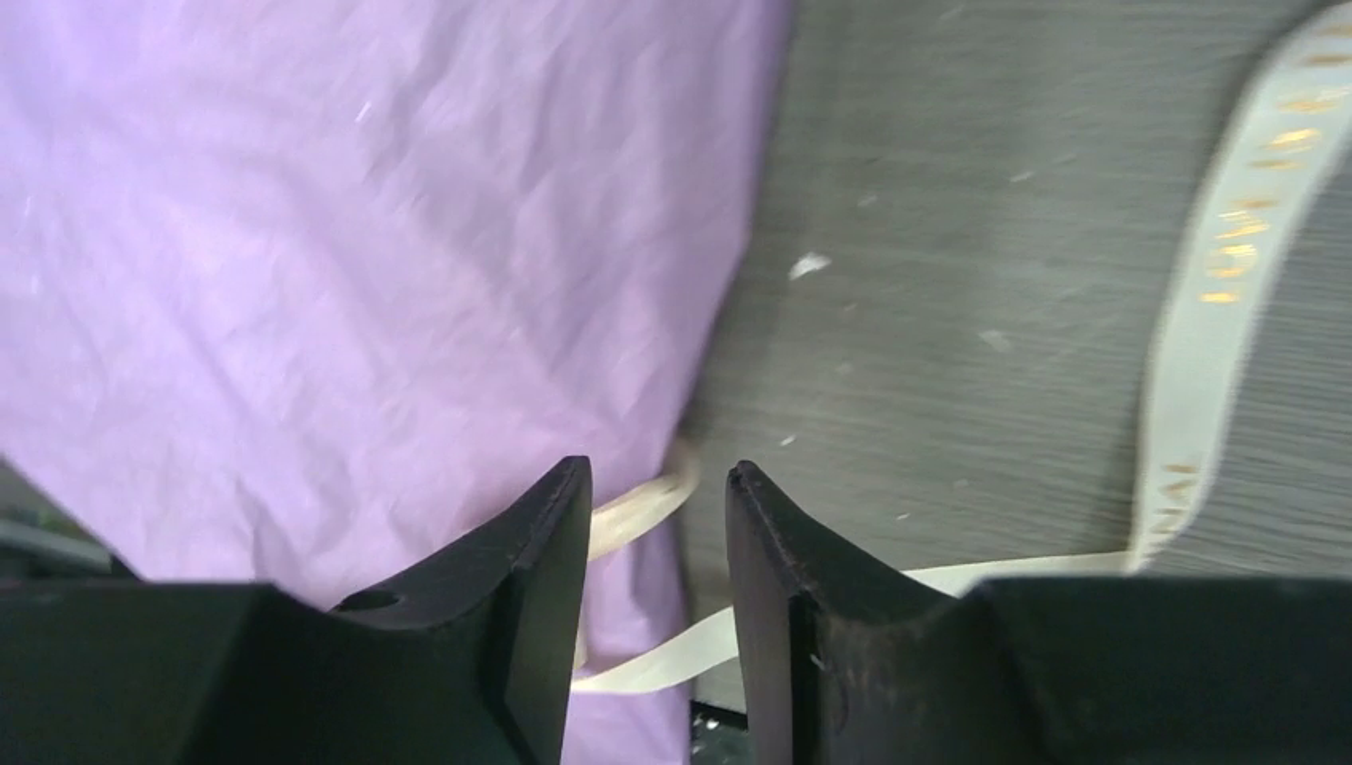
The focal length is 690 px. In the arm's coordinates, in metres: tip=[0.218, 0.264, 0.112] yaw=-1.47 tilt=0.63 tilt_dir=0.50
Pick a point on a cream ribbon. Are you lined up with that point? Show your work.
Cream ribbon: at (1284, 147)
Going straight down, the gripper lands at: (735, 364)
Gap right in the picture ≈ 0.146 m
Gap up in the picture ≈ 0.070 m
Picture right, in the arm's axes = (cos(yaw), sin(yaw)) = (cos(-1.47), sin(-1.47)) = (0.101, -0.995)
Picture up, in the arm's axes = (-sin(yaw), cos(yaw)) = (0.995, 0.101)
Move = gap right × picture right + gap up × picture up = 0.146 × (0.101, -0.995) + 0.070 × (0.995, 0.101) = (0.084, -0.138) m
New position = tip + move = (0.218, 0.264) + (0.084, -0.138) = (0.302, 0.126) m
Distance to move = √(0.084² + (-0.138)²) = 0.162 m
Lined up (within 0.02 m)? 0.162 ≥ 0.02, so no
